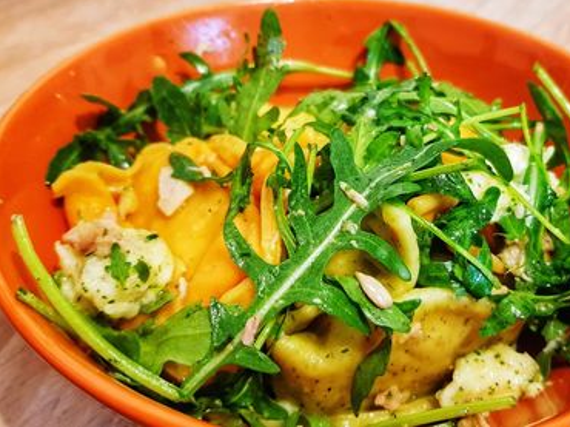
**Give your best guess for how wide the mozzarella piece at (105, 285) is. Roughly is fine. Spell it out.**
three centimetres

**Guess the length of the white cheese chunk at (492, 376). Roughly is fine. Spell it out.**
three centimetres

**Compare the depth of the mozzarella piece at (105, 285) and the arugula leaf at (261, 82); which is closer to the camera?**
the mozzarella piece

**How far is the white cheese chunk at (492, 376) from where the picture was taken? Roughly is fine. Spell it out.**
thirty centimetres

